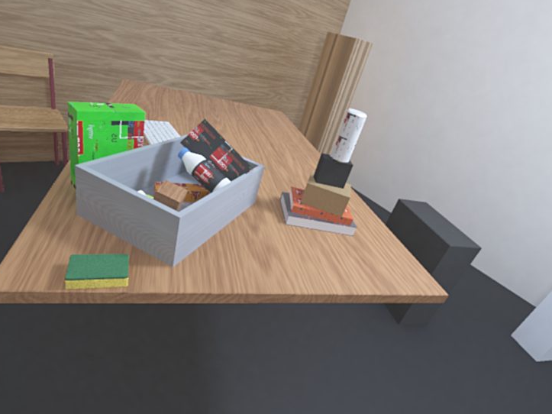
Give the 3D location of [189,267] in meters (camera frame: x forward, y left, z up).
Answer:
(0.660, 0.178, -0.123)

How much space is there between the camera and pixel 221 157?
83.5 cm

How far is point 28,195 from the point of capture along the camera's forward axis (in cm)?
220.1

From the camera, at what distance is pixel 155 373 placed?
4.614 feet

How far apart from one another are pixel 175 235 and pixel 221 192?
0.501 ft

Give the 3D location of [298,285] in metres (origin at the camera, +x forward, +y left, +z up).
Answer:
(0.703, -0.046, -0.169)

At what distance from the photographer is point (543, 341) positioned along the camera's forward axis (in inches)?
83.11

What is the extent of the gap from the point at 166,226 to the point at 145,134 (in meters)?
0.677

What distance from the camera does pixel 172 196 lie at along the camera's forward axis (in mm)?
643

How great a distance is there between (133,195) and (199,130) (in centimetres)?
28.8

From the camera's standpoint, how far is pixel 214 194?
2.300 ft

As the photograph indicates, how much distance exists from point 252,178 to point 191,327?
111.6 cm

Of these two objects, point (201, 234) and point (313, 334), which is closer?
point (201, 234)

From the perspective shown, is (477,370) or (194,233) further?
(477,370)

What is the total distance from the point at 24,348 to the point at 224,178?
1273mm

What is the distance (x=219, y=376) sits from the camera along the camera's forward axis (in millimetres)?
1471

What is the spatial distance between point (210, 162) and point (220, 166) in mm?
27

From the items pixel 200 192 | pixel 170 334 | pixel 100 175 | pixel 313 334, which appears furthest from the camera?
pixel 313 334

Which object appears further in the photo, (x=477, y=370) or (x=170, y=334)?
(x=477, y=370)

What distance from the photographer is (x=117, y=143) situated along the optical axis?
2.529 feet

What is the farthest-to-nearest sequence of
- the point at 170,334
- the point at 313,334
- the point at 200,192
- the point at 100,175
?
the point at 313,334 → the point at 170,334 → the point at 200,192 → the point at 100,175

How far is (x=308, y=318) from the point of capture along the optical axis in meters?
1.930

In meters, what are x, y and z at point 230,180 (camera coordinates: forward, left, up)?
(0.835, 0.120, 0.068)
